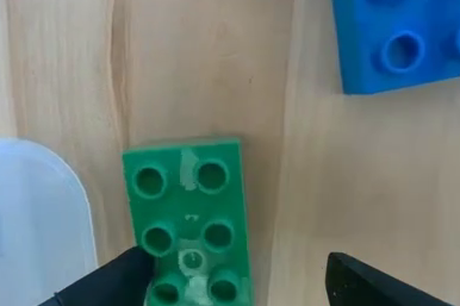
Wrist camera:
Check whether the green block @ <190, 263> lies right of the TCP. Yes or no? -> no
